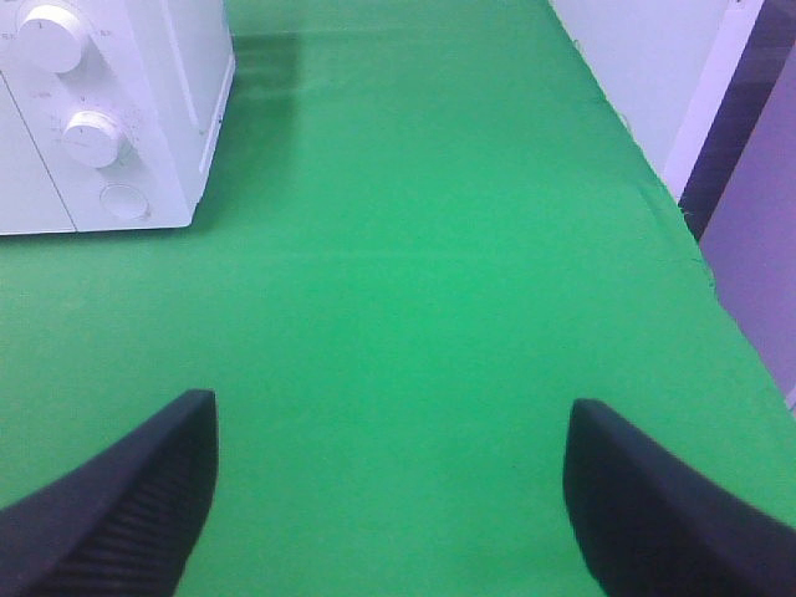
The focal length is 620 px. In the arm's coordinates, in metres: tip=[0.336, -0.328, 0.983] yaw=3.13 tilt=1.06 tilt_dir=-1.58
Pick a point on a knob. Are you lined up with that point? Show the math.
Knob: pixel (51, 36)
Spot straight below the gripper: below the image
Error right in the image ≈ -0.209 m
Error up in the image ≈ 0.311 m
Image right, in the arm's axes = (cos(yaw), sin(yaw)) = (cos(3.13), sin(3.13)) = (-1.000, 0.012)
Image up, in the arm's axes = (-sin(yaw), cos(yaw)) = (-0.012, -1.000)
Move = error right * image right + error up * image up = -0.209 * (-1.000, 0.012) + 0.311 * (-0.012, -1.000) = (0.205, -0.314) m
Goal = tip + move = (0.336, -0.328) + (0.205, -0.314) = (0.541, -0.642) m
Length of the move = sqrt(0.205^2 + (-0.314)^2) = 0.375 m
Lined up (within 0.02 m)? 0.375 >= 0.02, so no
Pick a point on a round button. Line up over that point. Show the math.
Round button: pixel (126, 202)
Spot straight below the gripper: below the image
Error right in the image ≈ -0.208 m
Error up in the image ≈ 0.313 m
Image right, in the arm's axes = (cos(yaw), sin(yaw)) = (cos(3.13), sin(3.13)) = (-1.000, 0.012)
Image up, in the arm's axes = (-sin(yaw), cos(yaw)) = (-0.012, -1.000)
Move = error right * image right + error up * image up = -0.208 * (-1.000, 0.012) + 0.313 * (-0.012, -1.000) = (0.204, -0.315) m
Goal = tip + move = (0.336, -0.328) + (0.204, -0.315) = (0.540, -0.643) m
Length of the move = sqrt(0.204^2 + (-0.315)^2) = 0.375 m
Lined up to begin with (within 0.02 m)? 0.375 >= 0.02, so no
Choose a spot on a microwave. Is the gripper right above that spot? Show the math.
Microwave: pixel (115, 86)
Spot straight below the gripper: below the image
Error right in the image ≈ -0.188 m
Error up in the image ≈ 0.323 m
Image right, in the arm's axes = (cos(yaw), sin(yaw)) = (cos(3.13), sin(3.13)) = (-1.000, 0.012)
Image up, in the arm's axes = (-sin(yaw), cos(yaw)) = (-0.012, -1.000)
Move = error right * image right + error up * image up = -0.188 * (-1.000, 0.012) + 0.323 * (-0.012, -1.000) = (0.184, -0.325) m
Goal = tip + move = (0.336, -0.328) + (0.184, -0.325) = (0.520, -0.653) m
Length of the move = sqrt(0.184^2 + (-0.325)^2) = 0.373 m
Lined up (within 0.02 m)? 0.373 >= 0.02, so no
